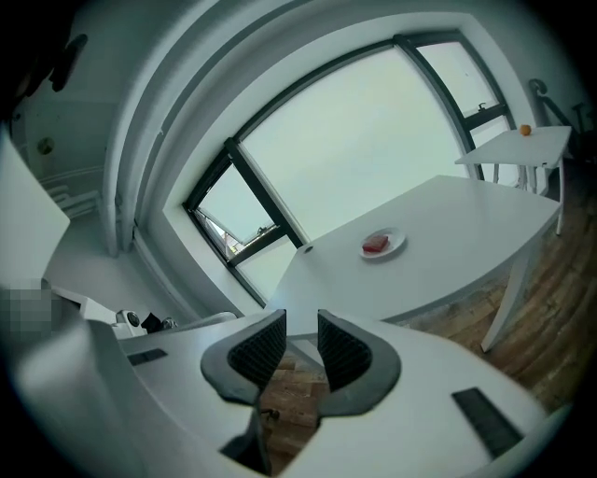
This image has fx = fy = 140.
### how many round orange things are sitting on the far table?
there's just one.

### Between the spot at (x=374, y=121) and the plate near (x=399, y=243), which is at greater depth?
The spot at (x=374, y=121) is farther.

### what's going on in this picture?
a dark two-fingered gripper points into a bright room with white tables, a plate with something red on it, large dark-framed windows and a wood-look floor.

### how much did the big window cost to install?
can't tell from a photo

